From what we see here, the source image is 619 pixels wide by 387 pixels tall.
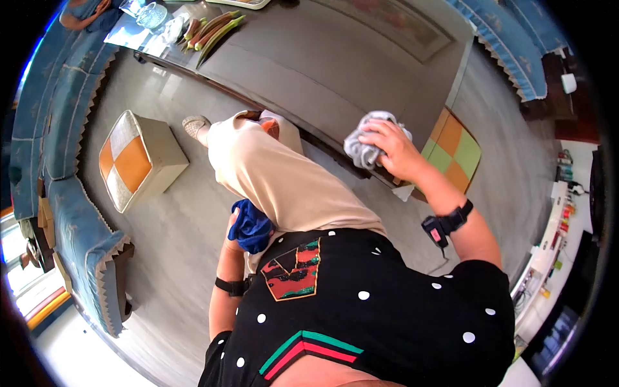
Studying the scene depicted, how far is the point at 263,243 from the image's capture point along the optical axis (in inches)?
15.90

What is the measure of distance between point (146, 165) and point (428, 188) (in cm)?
86.8

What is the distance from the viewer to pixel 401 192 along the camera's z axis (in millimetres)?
426

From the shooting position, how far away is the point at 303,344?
0.508 ft

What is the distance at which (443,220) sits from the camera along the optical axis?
0.308 m

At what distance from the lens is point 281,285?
0.821ft

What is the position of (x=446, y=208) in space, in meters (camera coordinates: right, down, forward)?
(0.264, 0.024, 0.296)

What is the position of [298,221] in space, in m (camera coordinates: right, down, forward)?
(-0.009, 0.052, 0.389)

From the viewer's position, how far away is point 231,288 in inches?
15.14

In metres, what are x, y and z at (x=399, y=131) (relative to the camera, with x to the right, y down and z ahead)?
(0.190, -0.126, 0.345)

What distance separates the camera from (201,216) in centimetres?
94.3

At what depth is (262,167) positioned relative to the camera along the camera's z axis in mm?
315

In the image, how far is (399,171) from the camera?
13.26 inches

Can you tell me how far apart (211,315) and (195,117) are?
67.6cm
